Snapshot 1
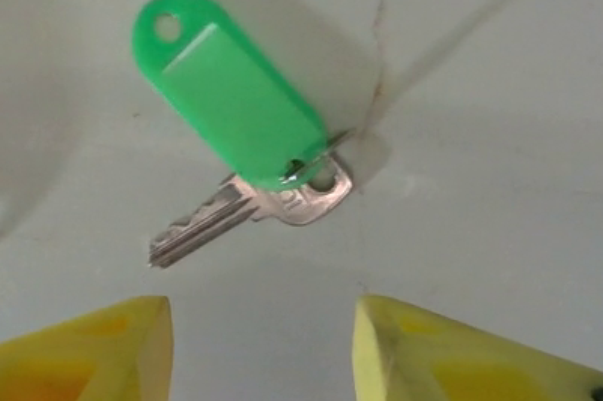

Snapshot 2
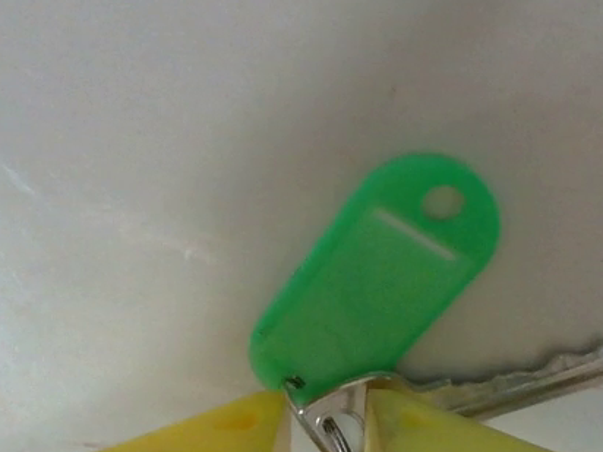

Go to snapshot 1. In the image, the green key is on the left.
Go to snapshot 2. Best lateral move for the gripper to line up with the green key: right.
